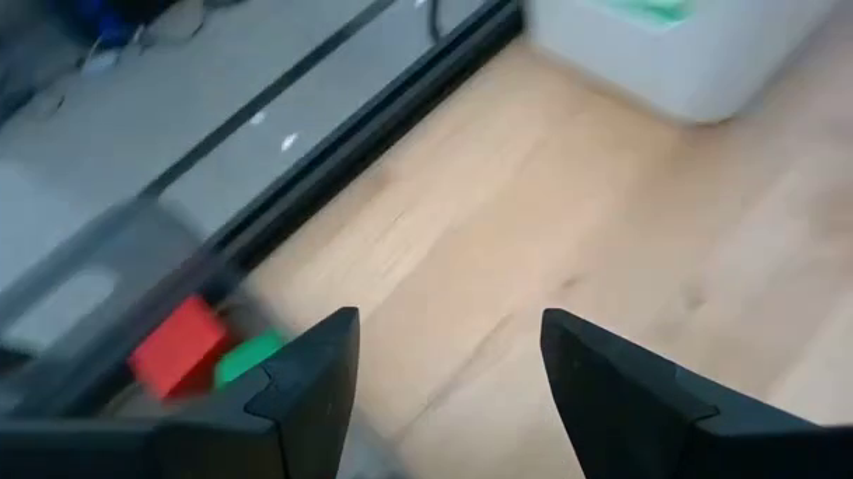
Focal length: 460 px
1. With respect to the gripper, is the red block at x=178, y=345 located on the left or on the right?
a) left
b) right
a
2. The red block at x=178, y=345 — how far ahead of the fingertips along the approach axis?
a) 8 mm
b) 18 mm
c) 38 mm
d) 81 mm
d
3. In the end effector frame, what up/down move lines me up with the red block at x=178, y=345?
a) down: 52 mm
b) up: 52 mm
a
